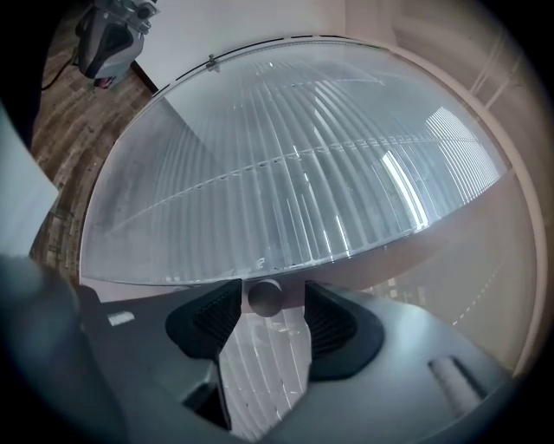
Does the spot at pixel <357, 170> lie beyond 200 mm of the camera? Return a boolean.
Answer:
False
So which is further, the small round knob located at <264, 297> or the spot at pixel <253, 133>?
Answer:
spot at pixel <253, 133>
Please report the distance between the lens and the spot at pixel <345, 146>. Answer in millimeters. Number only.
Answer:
160
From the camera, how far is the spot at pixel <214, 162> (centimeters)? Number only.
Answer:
20.7
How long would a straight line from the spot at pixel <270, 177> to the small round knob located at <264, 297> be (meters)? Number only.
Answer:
0.140
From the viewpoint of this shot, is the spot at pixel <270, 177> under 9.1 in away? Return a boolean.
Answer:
True
